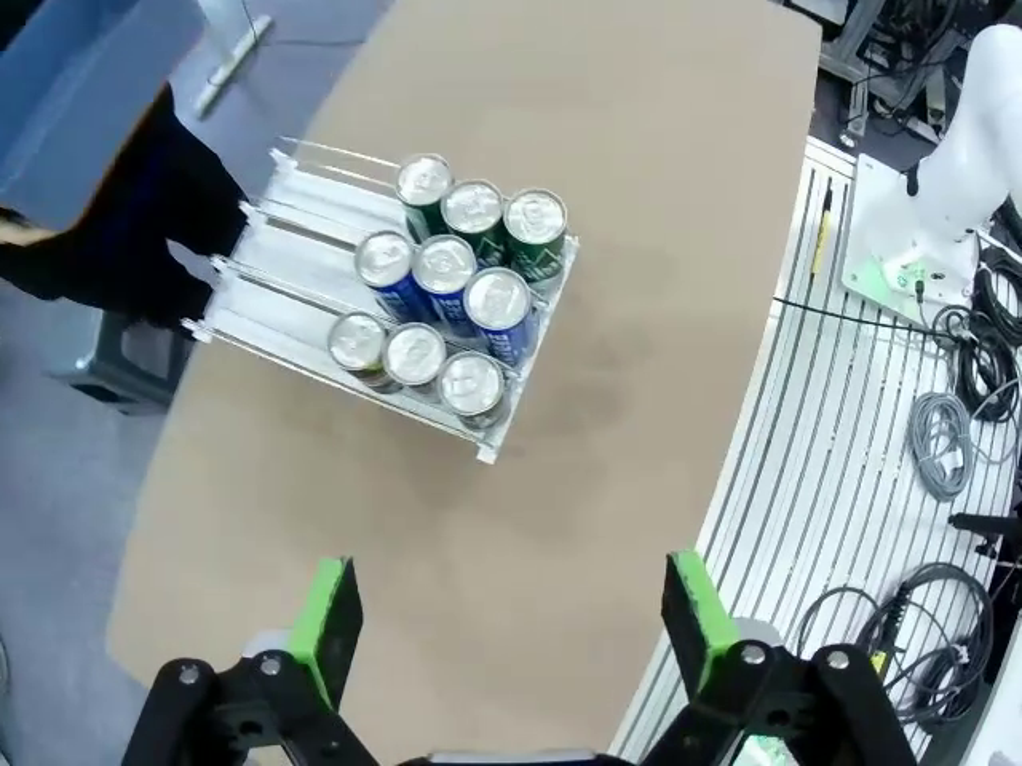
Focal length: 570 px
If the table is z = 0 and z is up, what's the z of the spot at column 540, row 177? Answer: It's 0.0 centimeters up.
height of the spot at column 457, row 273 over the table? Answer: It's 14.1 centimeters up.
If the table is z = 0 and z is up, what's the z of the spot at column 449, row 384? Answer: It's 12.6 centimeters up.
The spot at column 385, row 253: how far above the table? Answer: Its height is 13.9 centimeters.
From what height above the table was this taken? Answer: It's 56.8 centimeters up.
